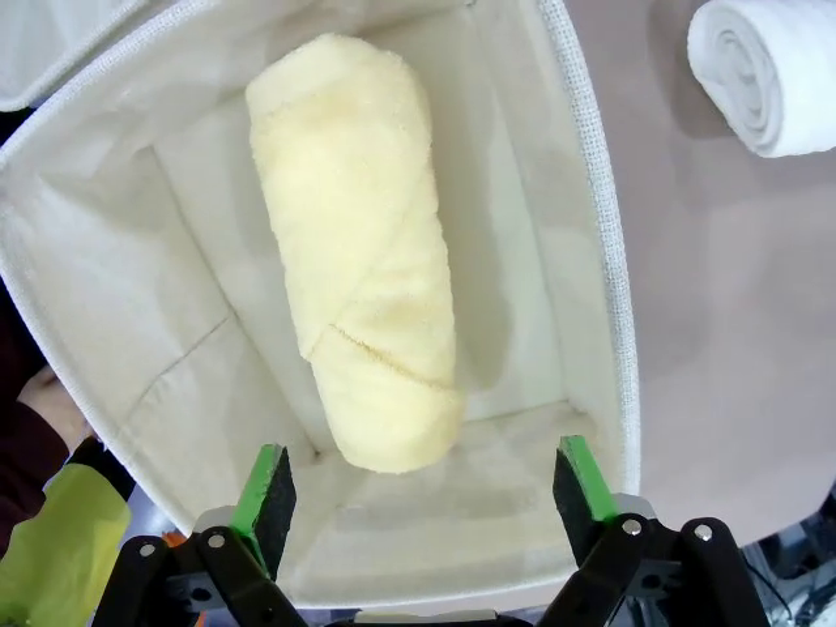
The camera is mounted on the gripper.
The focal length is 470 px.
The width of the pale yellow towel is seventy-nine millimetres.
The camera sees the pale yellow towel at a depth of two hundred ten millimetres.
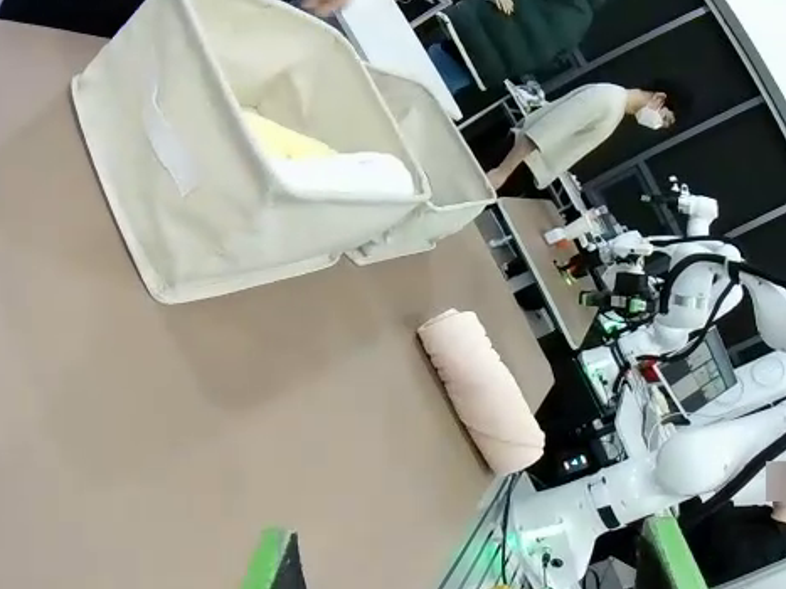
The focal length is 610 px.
The width of the cream-pink towel roll is eighty-two millimetres.
The camera sees the cream-pink towel roll at a depth of seven hundred twenty-six millimetres.
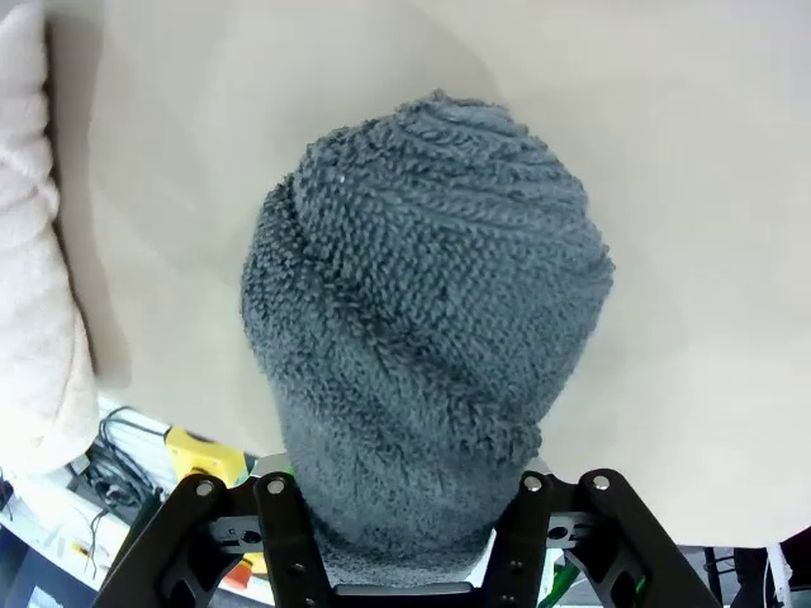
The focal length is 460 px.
The width of the dark grey towel is seventy-four millimetres.
The camera sees the dark grey towel at a depth of eighty-three millimetres.
